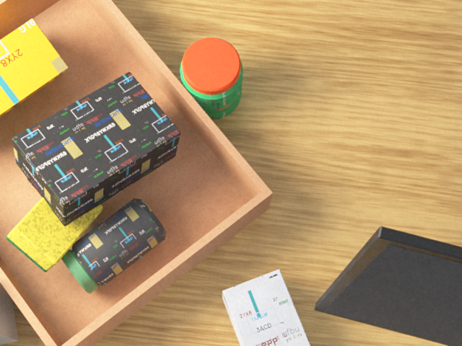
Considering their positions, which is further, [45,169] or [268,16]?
[268,16]

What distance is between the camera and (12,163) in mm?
1011

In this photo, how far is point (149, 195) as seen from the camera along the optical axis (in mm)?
1002

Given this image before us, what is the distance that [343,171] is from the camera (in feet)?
3.337

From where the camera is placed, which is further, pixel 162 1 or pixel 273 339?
pixel 162 1

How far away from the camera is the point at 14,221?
0.990 metres

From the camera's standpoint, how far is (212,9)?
3.541 feet

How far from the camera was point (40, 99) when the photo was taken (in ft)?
3.399

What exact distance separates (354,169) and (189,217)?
0.704ft

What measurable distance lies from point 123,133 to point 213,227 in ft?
0.556

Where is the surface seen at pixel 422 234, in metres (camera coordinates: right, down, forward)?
(0.234, 0.075, 0.995)

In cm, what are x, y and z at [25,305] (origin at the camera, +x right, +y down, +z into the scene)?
(-22.4, 14.5, 89.0)

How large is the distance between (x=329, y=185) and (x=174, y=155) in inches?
7.80

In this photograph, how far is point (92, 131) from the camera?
90.3cm

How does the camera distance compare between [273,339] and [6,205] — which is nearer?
[273,339]

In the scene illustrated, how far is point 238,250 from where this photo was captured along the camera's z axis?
3.237 ft

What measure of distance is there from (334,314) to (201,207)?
0.744 feet
